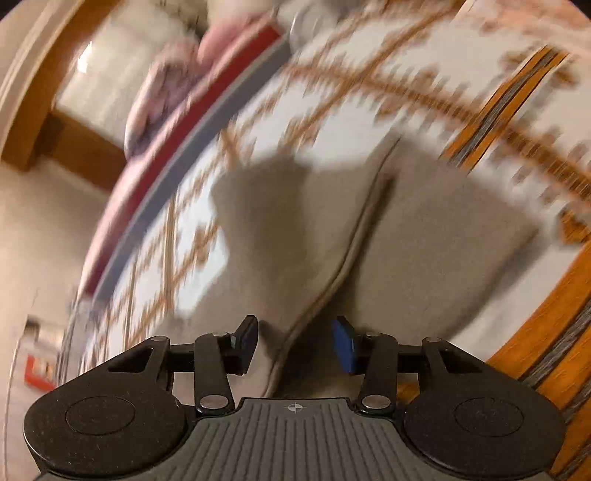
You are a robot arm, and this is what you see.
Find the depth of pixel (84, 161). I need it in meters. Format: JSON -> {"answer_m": 3.301}
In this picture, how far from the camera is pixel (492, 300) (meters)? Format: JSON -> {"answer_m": 0.107}
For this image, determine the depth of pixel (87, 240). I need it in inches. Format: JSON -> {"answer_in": 117.5}
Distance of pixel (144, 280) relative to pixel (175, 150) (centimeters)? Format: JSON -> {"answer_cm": 76.1}
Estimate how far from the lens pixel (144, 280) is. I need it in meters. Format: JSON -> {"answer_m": 0.532}
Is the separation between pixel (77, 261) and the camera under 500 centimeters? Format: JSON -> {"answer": true}
